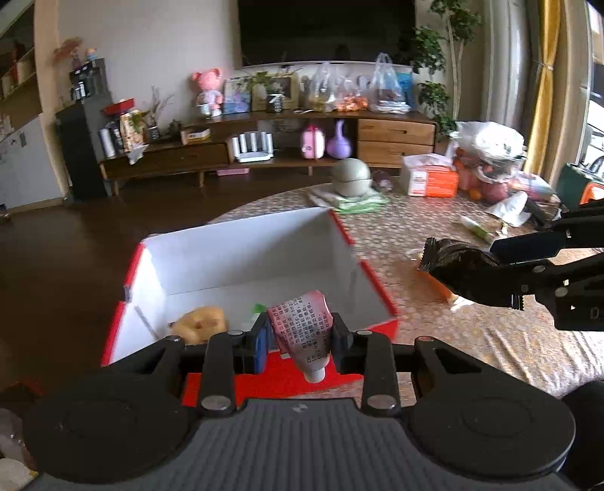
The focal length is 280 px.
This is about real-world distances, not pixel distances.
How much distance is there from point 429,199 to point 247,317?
0.517m

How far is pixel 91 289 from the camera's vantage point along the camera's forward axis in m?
1.226

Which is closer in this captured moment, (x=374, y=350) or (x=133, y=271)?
(x=374, y=350)

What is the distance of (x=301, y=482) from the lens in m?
0.037

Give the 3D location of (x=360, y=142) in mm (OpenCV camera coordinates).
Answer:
(382, -682, 1660)

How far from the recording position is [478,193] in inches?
24.77

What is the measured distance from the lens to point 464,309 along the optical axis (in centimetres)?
36.6

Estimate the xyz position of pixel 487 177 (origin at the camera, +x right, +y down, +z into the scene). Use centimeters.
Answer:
(47.8, -18.9, 58.7)

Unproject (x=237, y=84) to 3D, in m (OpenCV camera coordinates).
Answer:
(-0.452, -1.221, 1.782)

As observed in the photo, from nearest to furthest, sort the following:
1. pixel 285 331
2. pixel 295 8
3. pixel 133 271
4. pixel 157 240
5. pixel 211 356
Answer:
pixel 211 356 → pixel 285 331 → pixel 133 271 → pixel 157 240 → pixel 295 8

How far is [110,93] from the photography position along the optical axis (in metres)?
1.775

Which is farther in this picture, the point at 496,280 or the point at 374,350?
the point at 496,280

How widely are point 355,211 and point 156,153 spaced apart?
180.4cm

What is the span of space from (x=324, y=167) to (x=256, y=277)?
1707 mm

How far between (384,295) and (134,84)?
2566mm

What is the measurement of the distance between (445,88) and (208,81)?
5.485 ft

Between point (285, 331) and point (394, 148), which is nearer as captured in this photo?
point (285, 331)

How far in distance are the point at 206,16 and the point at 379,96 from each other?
1400mm

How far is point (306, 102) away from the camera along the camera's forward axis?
169.0 cm

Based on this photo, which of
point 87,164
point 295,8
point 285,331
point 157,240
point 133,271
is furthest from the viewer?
point 87,164

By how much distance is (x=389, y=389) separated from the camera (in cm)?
6.3

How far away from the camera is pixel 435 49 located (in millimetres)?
1274

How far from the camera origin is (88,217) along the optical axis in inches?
72.52
